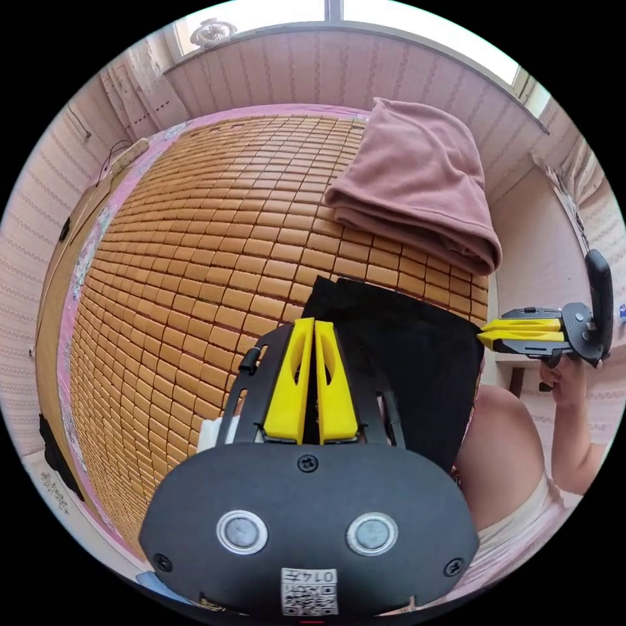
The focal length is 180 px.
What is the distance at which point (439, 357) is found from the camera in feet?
0.558

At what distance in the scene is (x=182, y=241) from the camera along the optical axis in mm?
211

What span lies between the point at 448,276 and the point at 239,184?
0.331 metres

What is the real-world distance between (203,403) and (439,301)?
29.4 centimetres

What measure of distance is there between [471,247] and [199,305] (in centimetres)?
32.8

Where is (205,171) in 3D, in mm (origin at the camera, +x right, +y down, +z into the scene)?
(-207, -279, 242)

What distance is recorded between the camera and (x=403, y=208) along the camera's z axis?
164mm

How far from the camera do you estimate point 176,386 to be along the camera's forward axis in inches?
6.84

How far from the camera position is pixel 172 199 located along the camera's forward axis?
0.761 feet

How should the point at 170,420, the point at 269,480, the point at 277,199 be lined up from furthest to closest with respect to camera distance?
the point at 277,199, the point at 170,420, the point at 269,480

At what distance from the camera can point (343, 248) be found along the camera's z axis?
201 millimetres

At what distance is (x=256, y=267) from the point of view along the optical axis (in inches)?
7.82

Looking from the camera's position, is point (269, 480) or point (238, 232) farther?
point (238, 232)

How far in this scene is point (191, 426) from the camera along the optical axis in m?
0.165

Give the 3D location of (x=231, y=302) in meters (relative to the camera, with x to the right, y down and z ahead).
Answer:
(-0.093, -0.018, 0.191)

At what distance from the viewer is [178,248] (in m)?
0.209

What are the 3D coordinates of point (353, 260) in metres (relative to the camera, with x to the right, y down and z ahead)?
(0.044, -0.066, 0.198)

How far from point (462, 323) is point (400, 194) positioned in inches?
6.61

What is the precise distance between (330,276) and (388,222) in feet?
0.315

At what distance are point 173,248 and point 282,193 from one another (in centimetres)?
17.8

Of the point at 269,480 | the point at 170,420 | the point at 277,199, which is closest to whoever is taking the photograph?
the point at 269,480

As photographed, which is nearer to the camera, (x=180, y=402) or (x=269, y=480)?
(x=269, y=480)

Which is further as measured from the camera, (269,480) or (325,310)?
(325,310)
